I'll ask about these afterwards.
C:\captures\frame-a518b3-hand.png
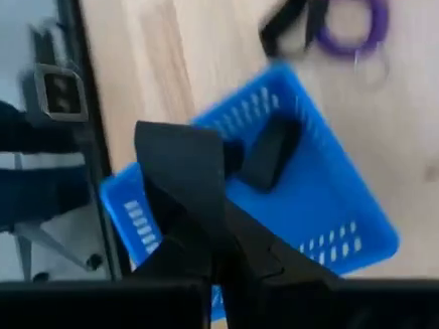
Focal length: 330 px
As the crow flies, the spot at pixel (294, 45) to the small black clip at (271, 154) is 7.8 centimetres.
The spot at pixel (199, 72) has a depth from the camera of 25.6 centimetres.
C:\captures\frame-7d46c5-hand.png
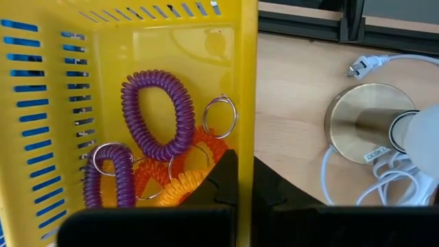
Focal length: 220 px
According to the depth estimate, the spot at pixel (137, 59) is 18.9 centimetres from the camera.
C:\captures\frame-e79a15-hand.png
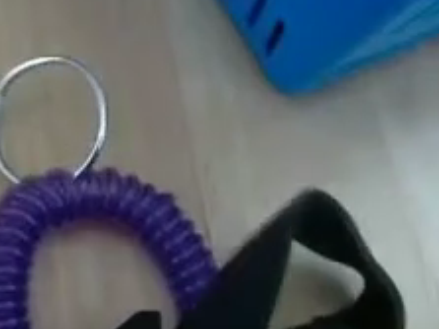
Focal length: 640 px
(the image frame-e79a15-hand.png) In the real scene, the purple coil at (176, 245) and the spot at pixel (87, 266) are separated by 2.2 centimetres, point to point.
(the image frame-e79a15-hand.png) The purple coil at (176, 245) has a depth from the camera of 13.7 centimetres.
